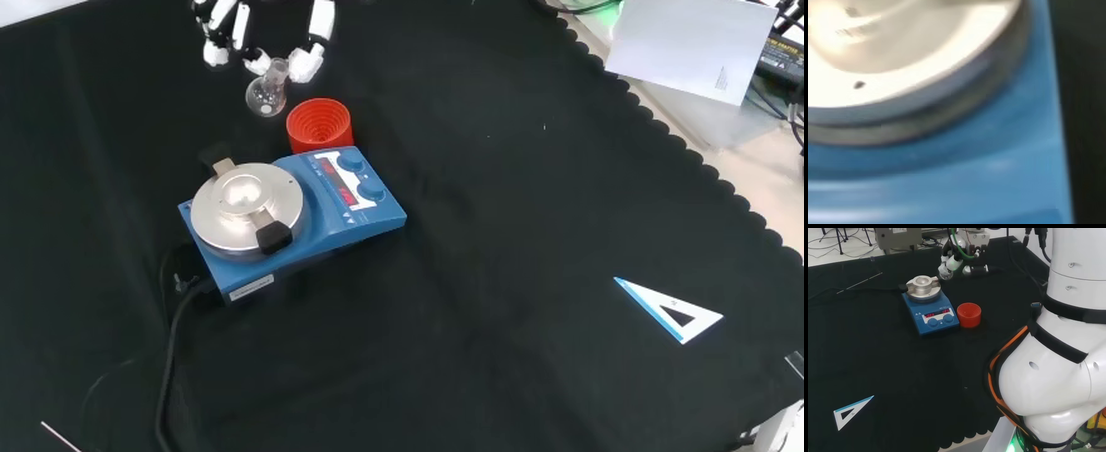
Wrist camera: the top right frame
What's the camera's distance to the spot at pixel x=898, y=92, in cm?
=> ~25.1 centimeters.
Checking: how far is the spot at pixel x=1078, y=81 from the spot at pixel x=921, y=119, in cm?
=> ~12.4 centimeters.
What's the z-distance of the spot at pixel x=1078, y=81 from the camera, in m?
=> ~0.360 meters.
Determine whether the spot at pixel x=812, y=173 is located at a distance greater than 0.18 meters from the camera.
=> Yes.
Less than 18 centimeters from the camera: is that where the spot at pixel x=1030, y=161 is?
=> No.
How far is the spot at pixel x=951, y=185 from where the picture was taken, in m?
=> ~0.257 meters.
